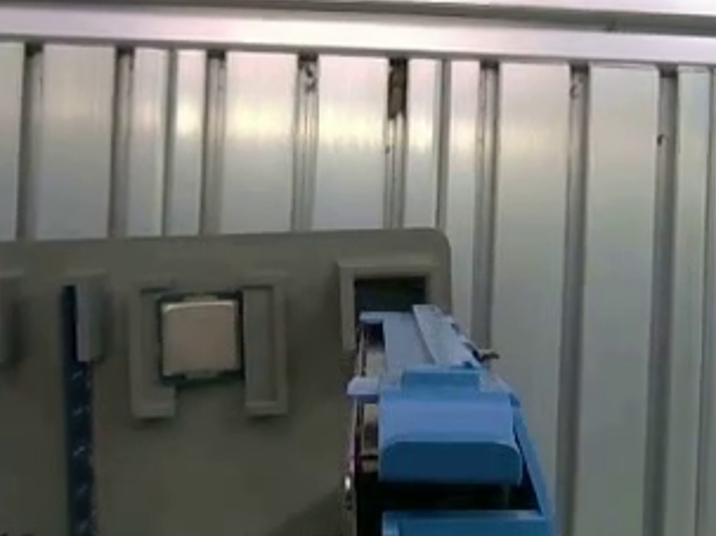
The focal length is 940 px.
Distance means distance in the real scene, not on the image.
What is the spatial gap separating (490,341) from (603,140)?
0.10 meters

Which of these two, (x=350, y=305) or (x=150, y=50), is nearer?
(x=350, y=305)

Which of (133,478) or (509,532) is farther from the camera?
(133,478)

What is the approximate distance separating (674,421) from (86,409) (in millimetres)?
254

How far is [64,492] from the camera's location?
14.84 inches

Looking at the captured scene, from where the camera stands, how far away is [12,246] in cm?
40.1

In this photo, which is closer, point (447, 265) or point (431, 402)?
point (431, 402)

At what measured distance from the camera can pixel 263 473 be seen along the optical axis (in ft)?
1.32

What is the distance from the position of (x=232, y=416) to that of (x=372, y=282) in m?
0.09

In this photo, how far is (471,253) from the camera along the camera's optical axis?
0.41m

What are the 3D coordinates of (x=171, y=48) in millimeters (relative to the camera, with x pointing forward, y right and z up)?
(410, -82, 97)

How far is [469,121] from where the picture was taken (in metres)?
0.41

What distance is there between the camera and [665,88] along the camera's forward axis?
16.36 inches

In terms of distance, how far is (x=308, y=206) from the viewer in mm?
412

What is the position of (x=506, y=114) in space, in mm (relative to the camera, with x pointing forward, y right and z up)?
(410, 65, 68)

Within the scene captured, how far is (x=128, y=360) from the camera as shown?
39.8cm

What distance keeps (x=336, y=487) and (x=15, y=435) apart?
5.44 inches

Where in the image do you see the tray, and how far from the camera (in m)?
(211, 520), 0.404 m
